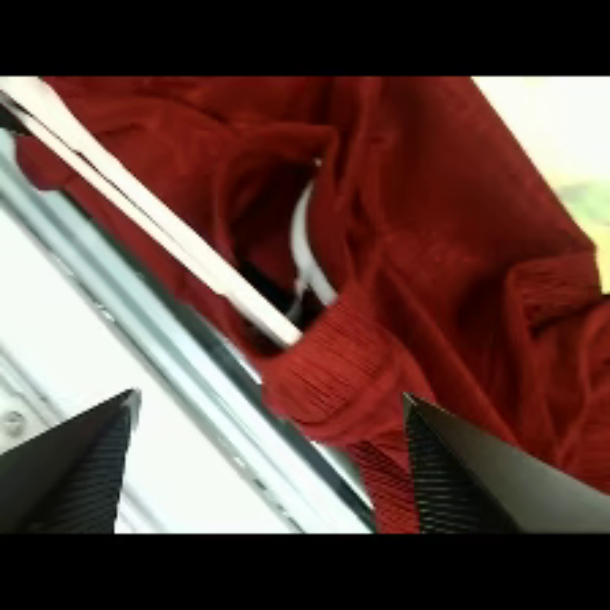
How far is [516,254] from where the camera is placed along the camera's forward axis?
16.72 inches

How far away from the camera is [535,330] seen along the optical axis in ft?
1.353

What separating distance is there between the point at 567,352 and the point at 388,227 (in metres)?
0.144

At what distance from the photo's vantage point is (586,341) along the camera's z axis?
395 mm

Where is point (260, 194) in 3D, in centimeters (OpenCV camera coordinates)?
(-0.3, -9.7, 43.2)

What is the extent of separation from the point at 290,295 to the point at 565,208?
0.190 meters

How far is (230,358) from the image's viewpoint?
0.468 m

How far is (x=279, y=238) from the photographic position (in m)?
0.434

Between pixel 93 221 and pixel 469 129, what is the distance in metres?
0.280

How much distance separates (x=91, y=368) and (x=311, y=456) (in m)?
0.186

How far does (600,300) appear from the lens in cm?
40.4

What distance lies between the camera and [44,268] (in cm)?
49.3

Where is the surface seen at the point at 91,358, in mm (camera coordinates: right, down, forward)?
(-137, 18, 493)

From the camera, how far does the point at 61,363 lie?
49.9cm

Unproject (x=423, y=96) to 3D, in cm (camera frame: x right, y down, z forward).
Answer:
(10.7, -16.1, 42.2)

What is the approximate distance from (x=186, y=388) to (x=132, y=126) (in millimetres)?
192

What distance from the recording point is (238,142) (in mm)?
412

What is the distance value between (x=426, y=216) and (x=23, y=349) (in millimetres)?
329
